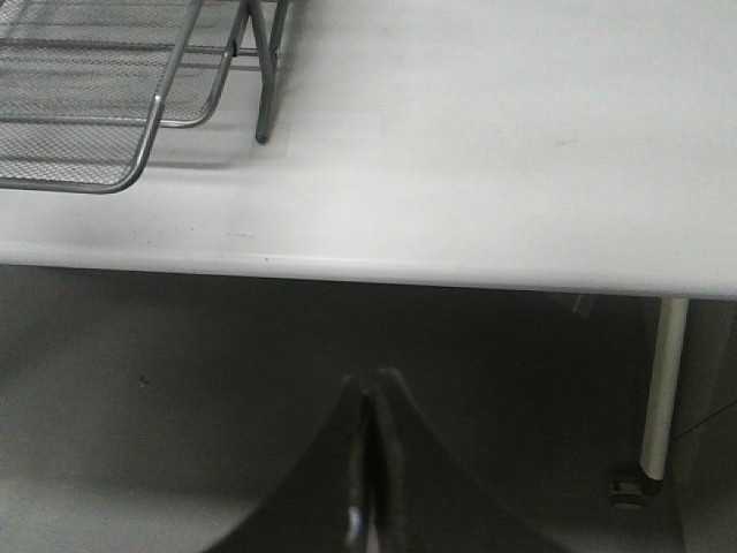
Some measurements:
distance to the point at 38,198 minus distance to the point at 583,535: -531 mm
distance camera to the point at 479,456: 1056 mm
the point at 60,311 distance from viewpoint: 1271 mm
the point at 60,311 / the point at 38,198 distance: 940 mm
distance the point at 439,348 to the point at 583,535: 408 mm
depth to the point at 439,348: 1162 mm
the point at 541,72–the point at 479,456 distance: 770 mm
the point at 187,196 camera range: 442 mm
